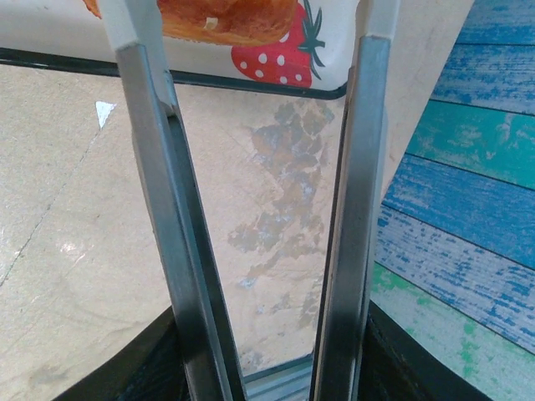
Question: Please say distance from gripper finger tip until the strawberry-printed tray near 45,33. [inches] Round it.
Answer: Distance is 6 inches.

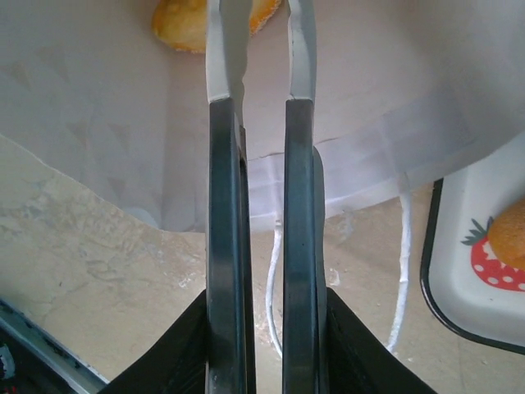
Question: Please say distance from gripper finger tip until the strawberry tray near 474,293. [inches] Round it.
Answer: Distance is 8 inches.

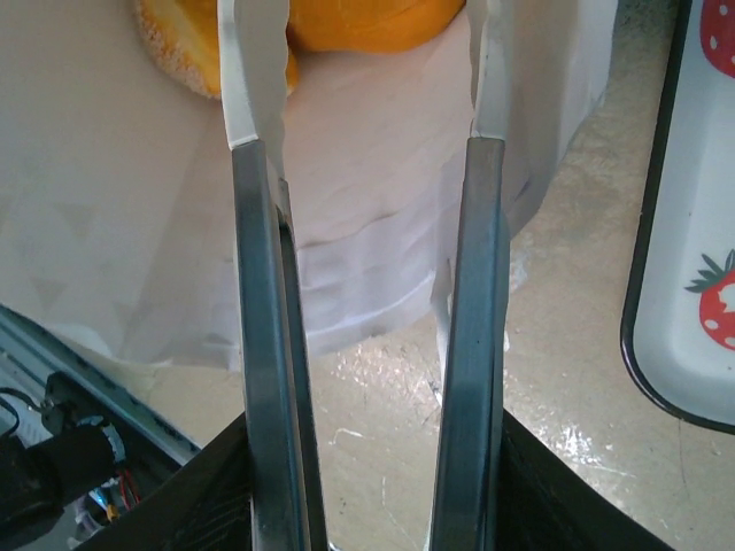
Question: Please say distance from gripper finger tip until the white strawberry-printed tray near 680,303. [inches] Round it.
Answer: Distance is 8 inches.

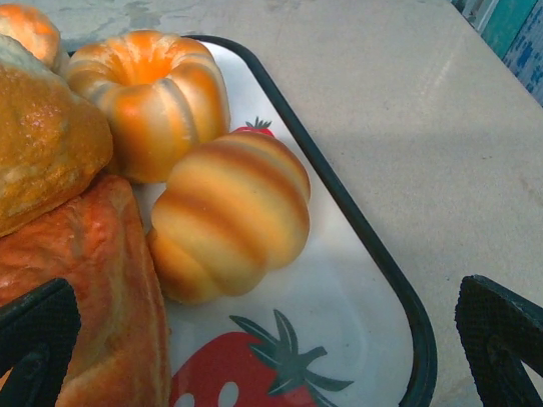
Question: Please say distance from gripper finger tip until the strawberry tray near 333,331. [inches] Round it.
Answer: Distance is 3 inches.

